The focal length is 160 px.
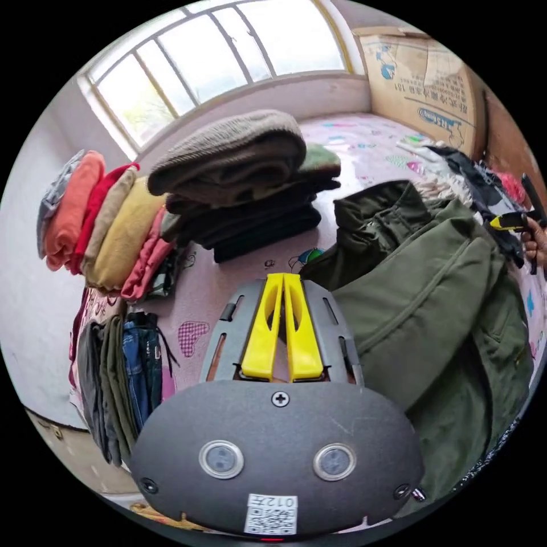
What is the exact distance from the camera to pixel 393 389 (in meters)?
0.131

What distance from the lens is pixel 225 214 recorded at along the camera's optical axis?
298 millimetres

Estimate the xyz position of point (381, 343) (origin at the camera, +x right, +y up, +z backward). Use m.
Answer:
(0.122, -0.077, -0.153)

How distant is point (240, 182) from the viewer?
0.733ft

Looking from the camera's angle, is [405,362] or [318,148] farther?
[318,148]

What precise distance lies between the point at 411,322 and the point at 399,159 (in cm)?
74.4

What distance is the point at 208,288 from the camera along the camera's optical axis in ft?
1.304

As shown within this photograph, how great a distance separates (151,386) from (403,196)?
31.14 inches

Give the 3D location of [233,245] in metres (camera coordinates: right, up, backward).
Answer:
(-0.109, 0.080, -0.388)

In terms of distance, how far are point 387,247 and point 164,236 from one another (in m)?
0.486

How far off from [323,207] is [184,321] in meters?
0.493

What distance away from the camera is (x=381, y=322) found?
0.162 metres

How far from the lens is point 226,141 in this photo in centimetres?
19.2

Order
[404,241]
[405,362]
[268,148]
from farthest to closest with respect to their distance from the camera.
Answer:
[404,241]
[268,148]
[405,362]

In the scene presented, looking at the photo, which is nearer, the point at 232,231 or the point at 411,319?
the point at 411,319

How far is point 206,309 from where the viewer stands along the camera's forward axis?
1.202 feet

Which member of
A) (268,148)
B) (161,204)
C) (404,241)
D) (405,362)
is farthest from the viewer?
(161,204)

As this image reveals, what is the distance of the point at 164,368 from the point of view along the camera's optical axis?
320 millimetres

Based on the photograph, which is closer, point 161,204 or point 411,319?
point 411,319

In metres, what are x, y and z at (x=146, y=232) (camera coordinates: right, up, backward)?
(-0.402, 0.137, -0.384)

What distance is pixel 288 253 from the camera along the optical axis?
0.378m

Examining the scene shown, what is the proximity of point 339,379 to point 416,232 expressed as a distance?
0.350m

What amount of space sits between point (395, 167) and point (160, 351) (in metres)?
1.030
